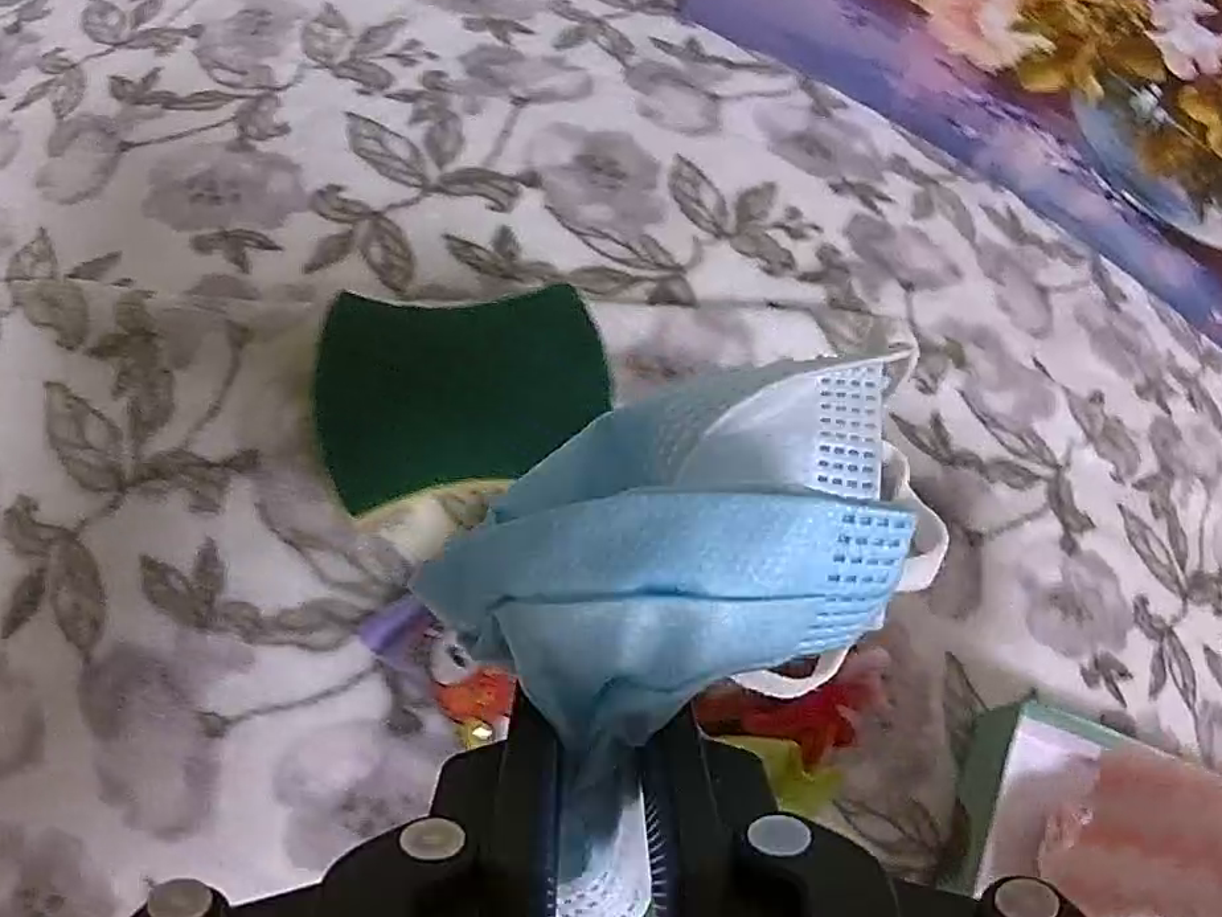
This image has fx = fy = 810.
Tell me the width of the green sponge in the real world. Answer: Probably around 6.1cm.
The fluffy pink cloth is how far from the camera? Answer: Looks like 24.9cm.
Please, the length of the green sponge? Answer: That's around 9.9cm.
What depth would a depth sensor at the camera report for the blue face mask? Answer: The camera is 9.3cm from the blue face mask.
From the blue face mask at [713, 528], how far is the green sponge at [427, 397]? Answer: About 18.2cm, straight-line.
